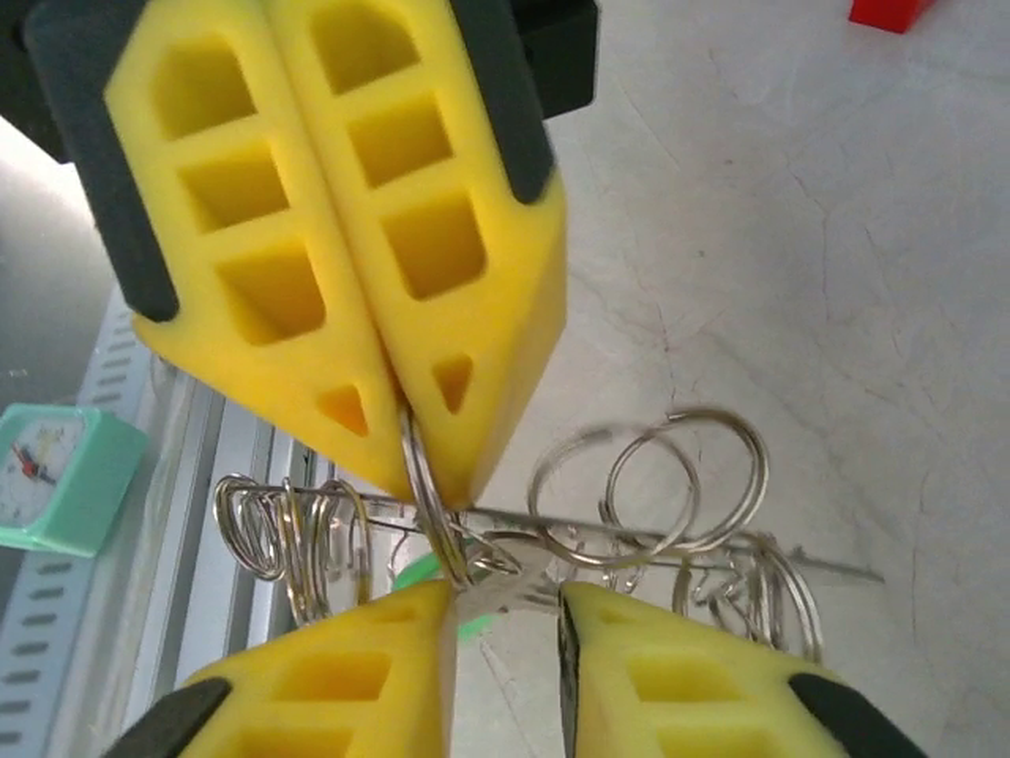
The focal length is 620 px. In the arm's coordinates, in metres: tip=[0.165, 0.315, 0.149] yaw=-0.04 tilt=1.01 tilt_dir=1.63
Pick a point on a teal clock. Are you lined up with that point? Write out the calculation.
Teal clock: at (68, 458)
Spot straight below the gripper: (575, 690)
Error right in the image ≈ -0.213 m
Error up in the image ≈ 0.094 m
Image right, in the arm's axes = (cos(yaw), sin(yaw)) = (cos(-0.04), sin(-0.04)) = (0.999, -0.040)
Image up, in the arm's axes = (-sin(yaw), cos(yaw)) = (0.040, 0.999)
Move = error right × image right + error up × image up = -0.213 × (0.999, -0.040) + 0.094 × (0.040, 0.999) = (-0.209, 0.102) m
Goal = tip + move = (0.165, 0.315) + (-0.209, 0.102) = (-0.044, 0.417) m
Distance to move = √((-0.209)² + 0.102²) = 0.233 m
Lined up (within 0.02 m)? 0.233 ≥ 0.02, so no
